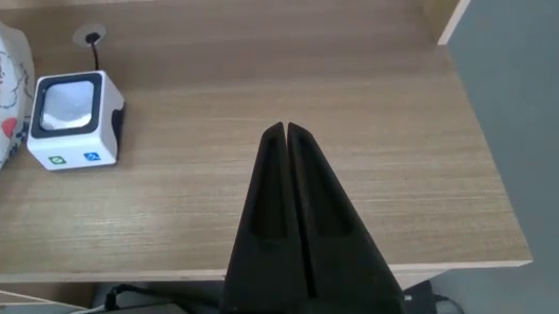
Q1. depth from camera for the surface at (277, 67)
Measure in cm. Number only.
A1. 52

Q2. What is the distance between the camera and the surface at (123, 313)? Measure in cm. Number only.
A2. 94

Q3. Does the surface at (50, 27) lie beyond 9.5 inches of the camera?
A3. yes

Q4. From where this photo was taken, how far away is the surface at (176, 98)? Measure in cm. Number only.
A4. 48

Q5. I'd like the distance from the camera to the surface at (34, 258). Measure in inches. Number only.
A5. 15

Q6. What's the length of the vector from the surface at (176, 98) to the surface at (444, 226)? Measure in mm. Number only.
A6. 383

